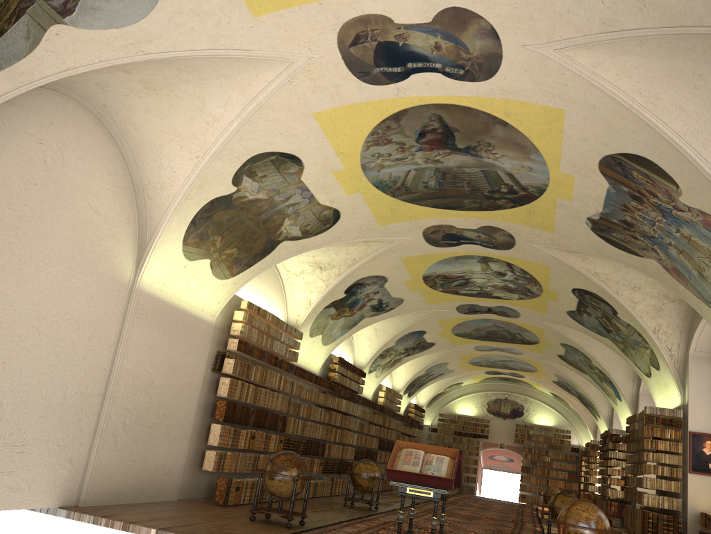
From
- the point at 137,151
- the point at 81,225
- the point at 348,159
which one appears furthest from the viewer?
the point at 348,159

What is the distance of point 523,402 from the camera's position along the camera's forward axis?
134ft

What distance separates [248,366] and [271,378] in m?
1.56

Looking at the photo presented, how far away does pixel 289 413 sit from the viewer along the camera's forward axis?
59.8 feet

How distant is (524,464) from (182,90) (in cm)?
3603

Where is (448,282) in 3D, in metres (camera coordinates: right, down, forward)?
(3.11, 0.11, 20.50)

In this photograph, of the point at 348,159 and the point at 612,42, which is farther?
the point at 348,159

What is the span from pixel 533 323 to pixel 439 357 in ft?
29.6

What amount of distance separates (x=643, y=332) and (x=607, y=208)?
5880 mm

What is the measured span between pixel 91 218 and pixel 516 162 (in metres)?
7.85

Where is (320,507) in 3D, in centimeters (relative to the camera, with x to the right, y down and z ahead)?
(-96, 627, 1691)

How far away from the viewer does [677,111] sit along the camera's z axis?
848 centimetres

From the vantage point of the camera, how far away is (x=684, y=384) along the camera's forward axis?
1594cm

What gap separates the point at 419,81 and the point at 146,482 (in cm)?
946

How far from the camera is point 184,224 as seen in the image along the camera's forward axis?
1219 cm

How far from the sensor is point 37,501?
9966 millimetres

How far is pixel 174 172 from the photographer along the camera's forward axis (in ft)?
37.5

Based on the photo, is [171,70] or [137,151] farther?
[137,151]

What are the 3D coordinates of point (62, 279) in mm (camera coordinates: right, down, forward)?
(-4837, 9, 10175)

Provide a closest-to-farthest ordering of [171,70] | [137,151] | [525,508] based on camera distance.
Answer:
[171,70]
[137,151]
[525,508]

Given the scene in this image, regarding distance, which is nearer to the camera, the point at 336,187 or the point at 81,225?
the point at 81,225

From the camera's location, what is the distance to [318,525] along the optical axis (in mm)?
13251

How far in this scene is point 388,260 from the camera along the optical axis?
1803cm
